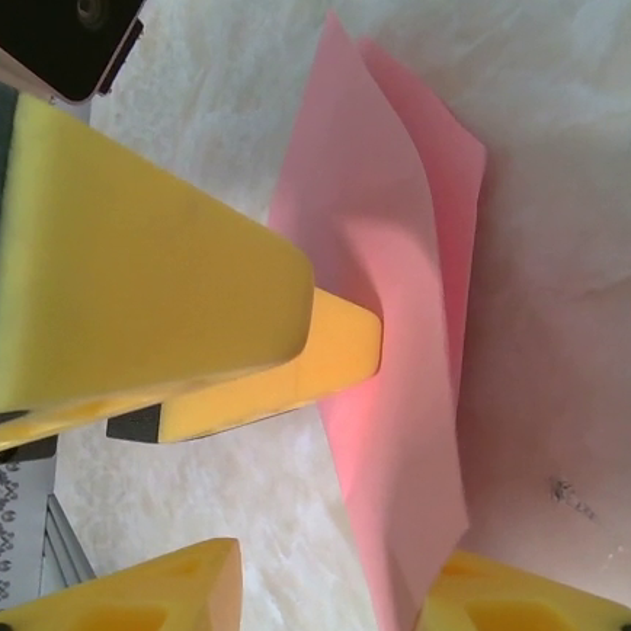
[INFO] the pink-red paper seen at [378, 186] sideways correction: 0.018 metres right
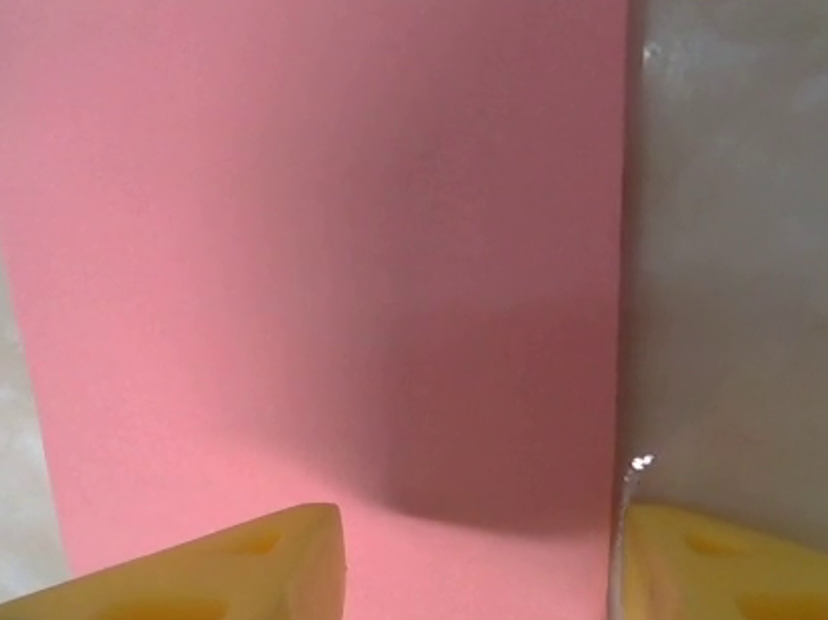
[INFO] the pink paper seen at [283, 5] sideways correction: 0.022 metres left
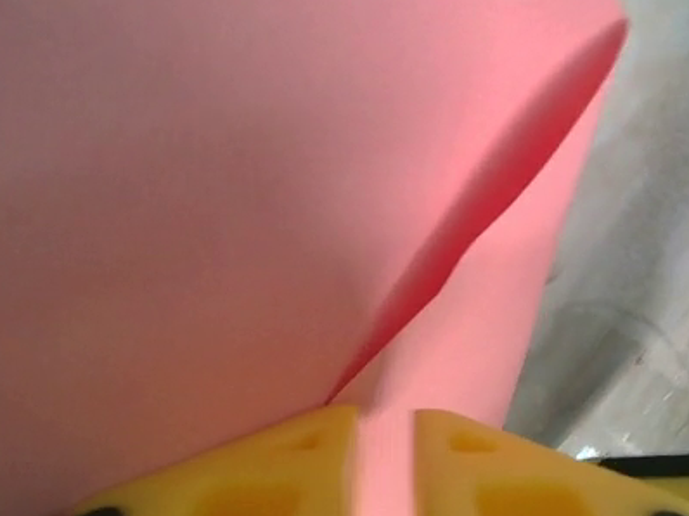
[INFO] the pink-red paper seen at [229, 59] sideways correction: 0.014 metres left
